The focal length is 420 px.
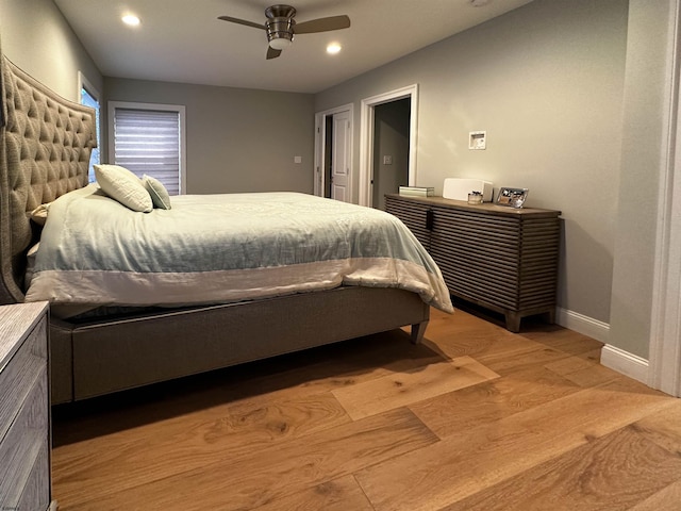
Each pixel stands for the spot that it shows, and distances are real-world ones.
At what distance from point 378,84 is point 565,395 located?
412 cm

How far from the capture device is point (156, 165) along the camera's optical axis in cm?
624

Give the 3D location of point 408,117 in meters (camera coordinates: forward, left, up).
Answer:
(6.00, -0.97, 1.97)

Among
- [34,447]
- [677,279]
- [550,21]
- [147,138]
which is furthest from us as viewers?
[147,138]

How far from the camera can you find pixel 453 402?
1.91 metres

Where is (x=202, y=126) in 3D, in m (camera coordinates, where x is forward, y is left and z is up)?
(6.27, 2.06, 1.93)

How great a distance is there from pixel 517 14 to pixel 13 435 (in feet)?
12.4

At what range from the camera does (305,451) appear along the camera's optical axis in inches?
61.3

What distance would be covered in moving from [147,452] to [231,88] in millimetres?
5873

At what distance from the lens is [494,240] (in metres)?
2.90

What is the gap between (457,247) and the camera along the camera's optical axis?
326 centimetres

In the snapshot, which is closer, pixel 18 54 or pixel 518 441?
pixel 518 441

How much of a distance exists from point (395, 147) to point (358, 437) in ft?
15.8

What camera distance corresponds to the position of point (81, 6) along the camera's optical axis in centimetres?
330

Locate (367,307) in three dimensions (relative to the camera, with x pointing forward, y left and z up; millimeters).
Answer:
(2295, -148, -282)

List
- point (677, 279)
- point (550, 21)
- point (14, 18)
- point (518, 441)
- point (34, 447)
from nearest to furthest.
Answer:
point (34, 447) < point (518, 441) < point (677, 279) < point (14, 18) < point (550, 21)

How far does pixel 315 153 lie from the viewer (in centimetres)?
701

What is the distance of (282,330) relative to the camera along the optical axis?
6.74 feet

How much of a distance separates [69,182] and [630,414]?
314 centimetres

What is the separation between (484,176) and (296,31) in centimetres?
193

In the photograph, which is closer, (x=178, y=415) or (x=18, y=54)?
(x=178, y=415)

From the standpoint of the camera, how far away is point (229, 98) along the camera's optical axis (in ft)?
20.9

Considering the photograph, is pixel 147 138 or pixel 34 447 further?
pixel 147 138
